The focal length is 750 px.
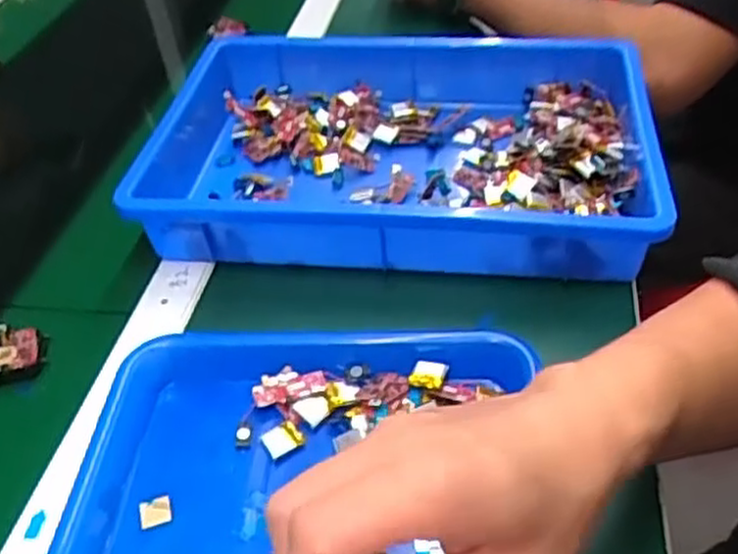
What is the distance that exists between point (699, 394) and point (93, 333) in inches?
15.11

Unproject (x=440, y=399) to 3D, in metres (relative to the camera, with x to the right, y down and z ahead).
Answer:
(0.041, 0.070, 0.432)

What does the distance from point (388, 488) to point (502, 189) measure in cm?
35.7

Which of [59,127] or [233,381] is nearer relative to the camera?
[233,381]

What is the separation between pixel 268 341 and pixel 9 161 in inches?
42.07

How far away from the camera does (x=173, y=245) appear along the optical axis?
1.769ft

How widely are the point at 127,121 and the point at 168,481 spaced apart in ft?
3.845

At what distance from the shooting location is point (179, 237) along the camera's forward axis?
0.528m

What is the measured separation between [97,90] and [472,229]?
107.5 centimetres

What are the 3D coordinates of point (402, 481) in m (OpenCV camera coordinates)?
(0.010, 0.064, 0.237)

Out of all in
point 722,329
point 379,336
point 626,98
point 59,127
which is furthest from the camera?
point 59,127

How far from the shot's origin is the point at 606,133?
568mm

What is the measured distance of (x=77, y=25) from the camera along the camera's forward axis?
1.202 m

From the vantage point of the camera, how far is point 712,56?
60.4 cm

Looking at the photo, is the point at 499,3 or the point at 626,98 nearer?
the point at 626,98

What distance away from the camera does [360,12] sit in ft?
2.853

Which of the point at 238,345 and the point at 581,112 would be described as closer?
the point at 238,345

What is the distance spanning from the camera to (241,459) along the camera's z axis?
428mm

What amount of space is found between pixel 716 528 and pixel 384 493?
0.611 m

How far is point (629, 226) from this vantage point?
1.491 feet

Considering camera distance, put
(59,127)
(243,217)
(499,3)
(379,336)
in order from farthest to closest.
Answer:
1. (59,127)
2. (499,3)
3. (243,217)
4. (379,336)

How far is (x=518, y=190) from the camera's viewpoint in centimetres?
55.1

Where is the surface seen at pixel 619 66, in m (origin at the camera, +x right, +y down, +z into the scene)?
(0.203, -0.171, 0.602)
